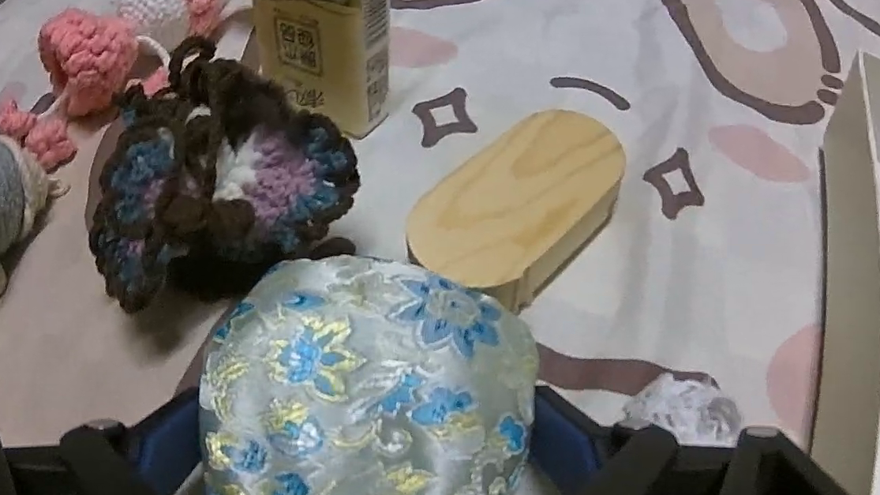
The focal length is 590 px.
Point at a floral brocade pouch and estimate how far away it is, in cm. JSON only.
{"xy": [369, 414], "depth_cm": 11.4}
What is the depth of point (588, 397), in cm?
16.3
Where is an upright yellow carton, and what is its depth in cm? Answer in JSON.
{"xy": [322, 27], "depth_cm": 20.4}
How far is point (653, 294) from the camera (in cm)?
17.9
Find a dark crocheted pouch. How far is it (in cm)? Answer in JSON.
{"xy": [219, 185], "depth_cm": 17.1}
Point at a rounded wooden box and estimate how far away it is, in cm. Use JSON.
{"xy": [519, 200], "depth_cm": 18.7}
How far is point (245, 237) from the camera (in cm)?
16.8
